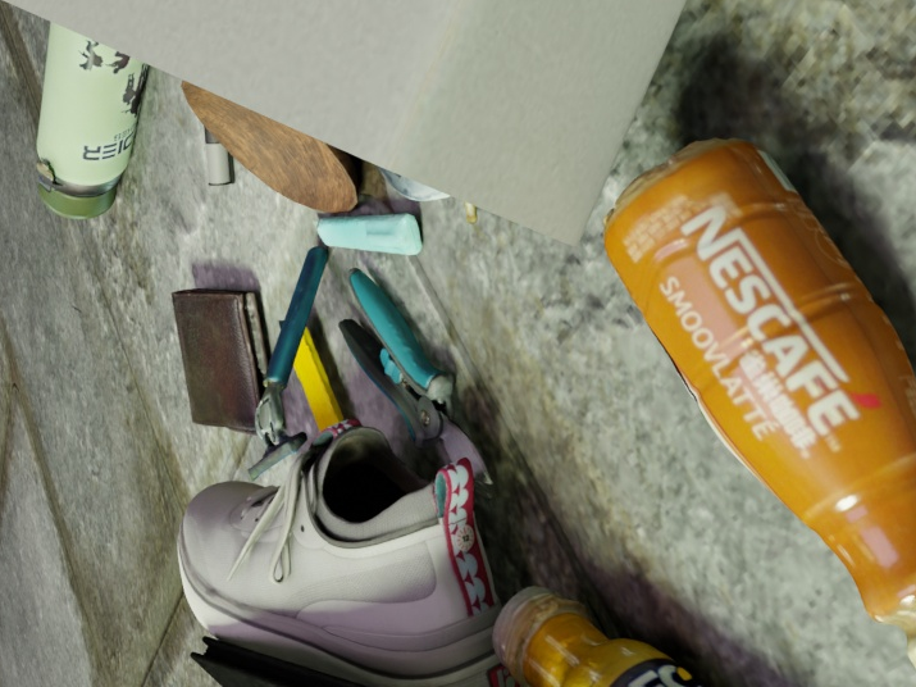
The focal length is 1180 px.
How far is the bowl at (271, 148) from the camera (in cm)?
62.7
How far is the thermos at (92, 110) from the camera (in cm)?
91.9
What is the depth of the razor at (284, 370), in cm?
62.9
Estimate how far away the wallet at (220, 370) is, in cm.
81.8
